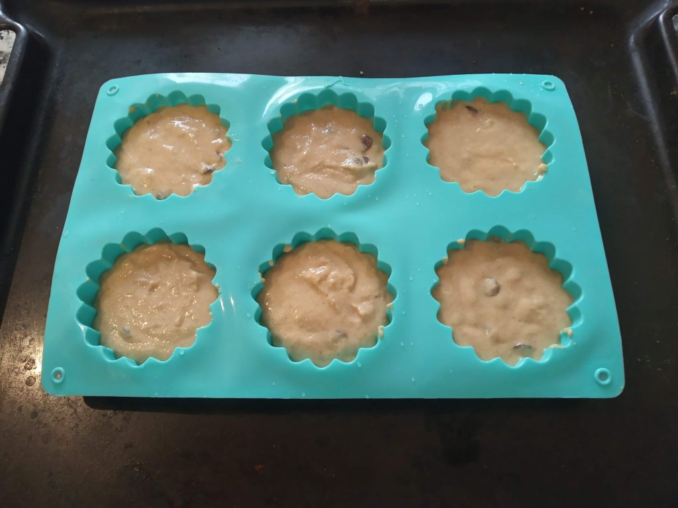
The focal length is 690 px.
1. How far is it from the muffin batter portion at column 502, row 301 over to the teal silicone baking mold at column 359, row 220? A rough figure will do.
84 mm
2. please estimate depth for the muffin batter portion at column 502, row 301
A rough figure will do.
349 mm
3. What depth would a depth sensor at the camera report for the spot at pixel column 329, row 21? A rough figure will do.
442 mm
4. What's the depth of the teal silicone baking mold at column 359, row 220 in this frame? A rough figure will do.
360 mm
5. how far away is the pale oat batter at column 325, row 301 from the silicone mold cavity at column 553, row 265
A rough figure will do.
120 mm
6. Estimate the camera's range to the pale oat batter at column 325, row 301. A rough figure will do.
350 mm
